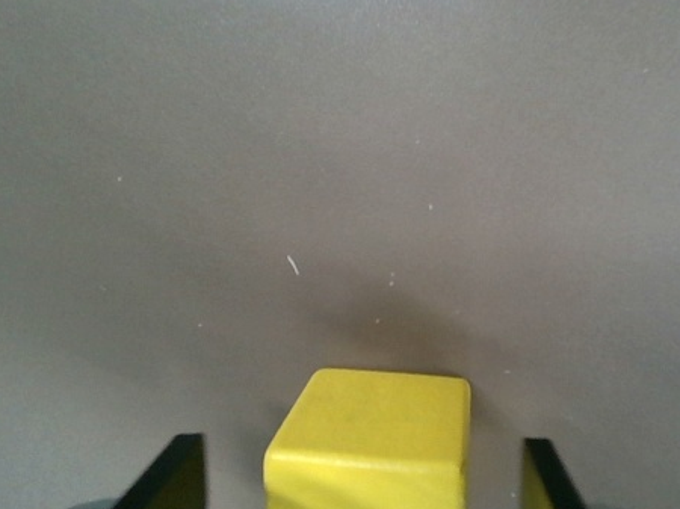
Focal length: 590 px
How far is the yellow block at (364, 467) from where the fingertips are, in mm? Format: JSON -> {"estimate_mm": 25}
